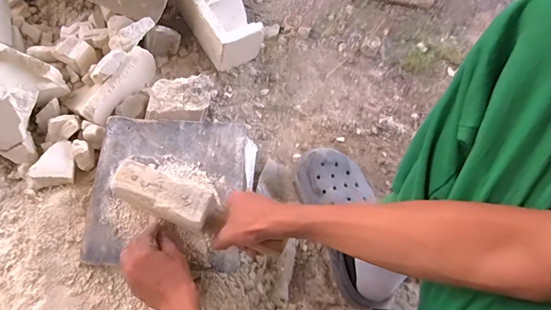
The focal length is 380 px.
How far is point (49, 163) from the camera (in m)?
0.642
